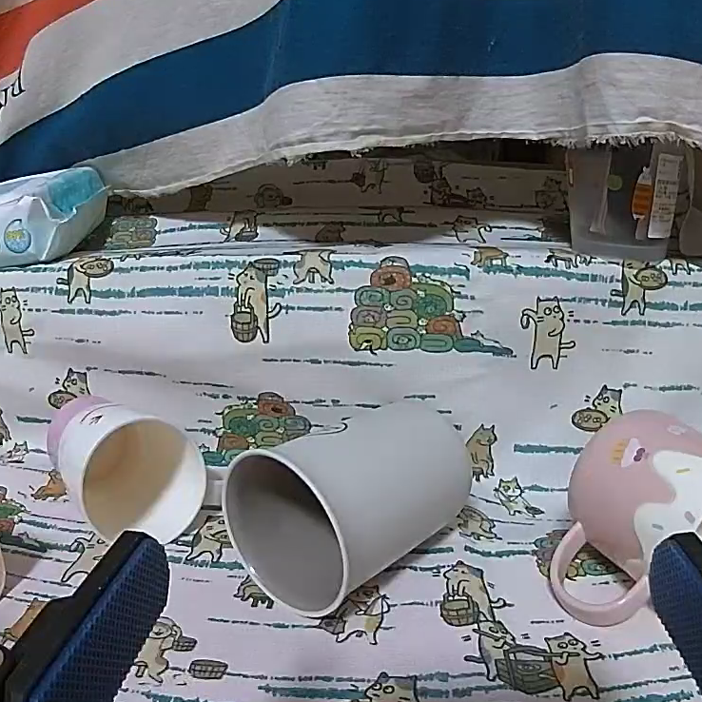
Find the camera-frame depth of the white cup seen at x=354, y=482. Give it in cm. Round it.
Approximately 25 cm.
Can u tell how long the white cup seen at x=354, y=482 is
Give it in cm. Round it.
13 cm.
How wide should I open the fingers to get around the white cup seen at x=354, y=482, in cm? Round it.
roughly 7 cm
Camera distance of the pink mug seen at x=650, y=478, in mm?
Close to 252 mm.
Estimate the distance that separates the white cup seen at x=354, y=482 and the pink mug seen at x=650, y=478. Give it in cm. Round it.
I get 14 cm.
